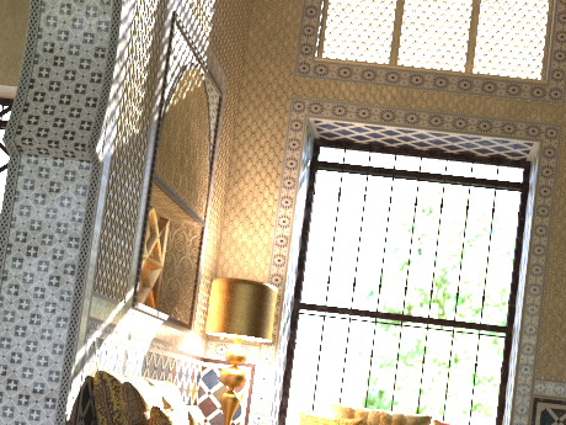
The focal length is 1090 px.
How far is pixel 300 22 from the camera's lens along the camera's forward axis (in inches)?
535

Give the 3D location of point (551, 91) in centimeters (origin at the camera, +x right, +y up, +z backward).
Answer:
(322, 144, -1307)

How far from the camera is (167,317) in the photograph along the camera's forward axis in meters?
10.8

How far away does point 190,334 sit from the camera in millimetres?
12007

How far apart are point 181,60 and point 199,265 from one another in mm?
2538

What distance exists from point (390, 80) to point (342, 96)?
0.61 meters

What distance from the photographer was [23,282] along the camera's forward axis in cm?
817

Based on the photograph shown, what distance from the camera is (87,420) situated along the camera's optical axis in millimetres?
8602

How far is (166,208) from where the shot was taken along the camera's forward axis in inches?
438

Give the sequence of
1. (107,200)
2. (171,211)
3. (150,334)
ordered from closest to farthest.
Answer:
(107,200)
(150,334)
(171,211)

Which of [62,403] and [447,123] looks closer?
[62,403]

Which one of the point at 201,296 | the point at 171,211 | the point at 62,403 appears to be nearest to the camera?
the point at 62,403

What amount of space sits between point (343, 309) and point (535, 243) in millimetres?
2614

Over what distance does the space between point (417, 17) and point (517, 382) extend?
4668mm

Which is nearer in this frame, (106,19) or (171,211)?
(106,19)

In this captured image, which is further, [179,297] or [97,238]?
[179,297]

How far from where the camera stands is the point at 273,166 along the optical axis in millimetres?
13301

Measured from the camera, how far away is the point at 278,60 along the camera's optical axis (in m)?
13.5

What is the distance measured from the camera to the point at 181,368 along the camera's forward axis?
38.6 ft

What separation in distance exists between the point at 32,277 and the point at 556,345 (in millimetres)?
6726

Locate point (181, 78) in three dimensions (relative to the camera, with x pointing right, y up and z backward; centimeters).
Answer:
(-94, 125, -1050)

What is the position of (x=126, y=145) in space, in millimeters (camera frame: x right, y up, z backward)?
(-1254, 523, -8968)

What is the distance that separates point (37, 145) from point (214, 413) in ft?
18.0
